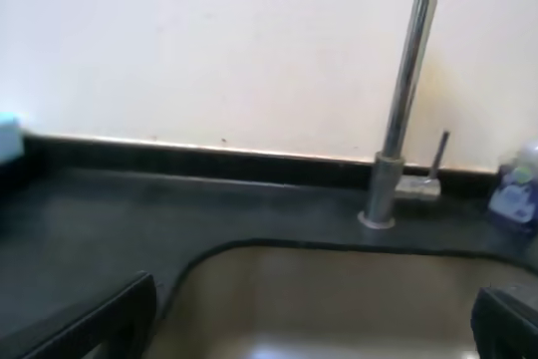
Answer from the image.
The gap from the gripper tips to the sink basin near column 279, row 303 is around 0.34 metres.
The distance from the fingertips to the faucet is 0.34 metres.
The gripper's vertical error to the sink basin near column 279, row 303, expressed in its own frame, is 0.25 metres down.
